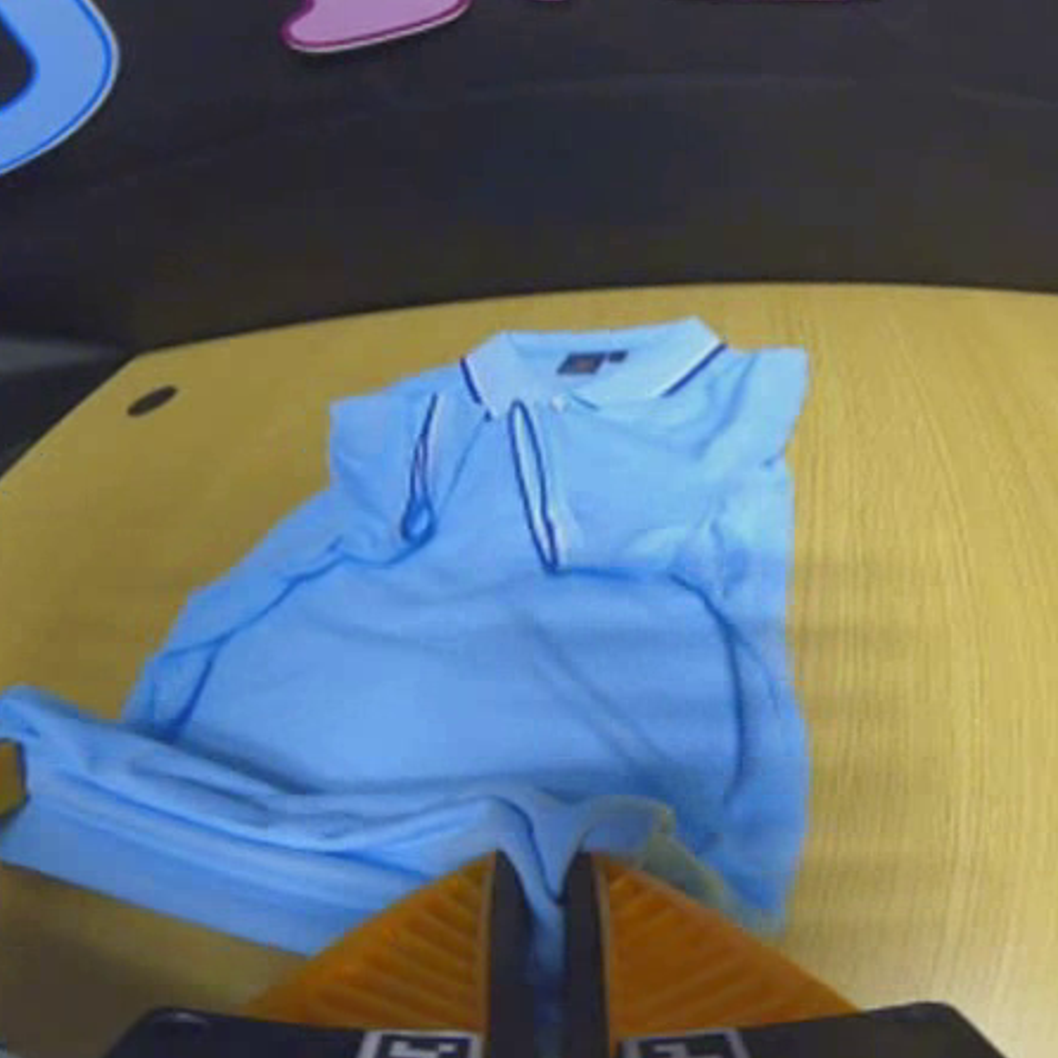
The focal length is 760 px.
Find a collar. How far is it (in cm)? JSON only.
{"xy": [601, 366], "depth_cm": 50.5}
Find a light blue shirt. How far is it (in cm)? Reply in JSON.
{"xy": [475, 670], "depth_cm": 34.4}
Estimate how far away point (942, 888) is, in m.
0.219
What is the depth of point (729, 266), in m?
0.583
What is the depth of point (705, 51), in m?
0.403
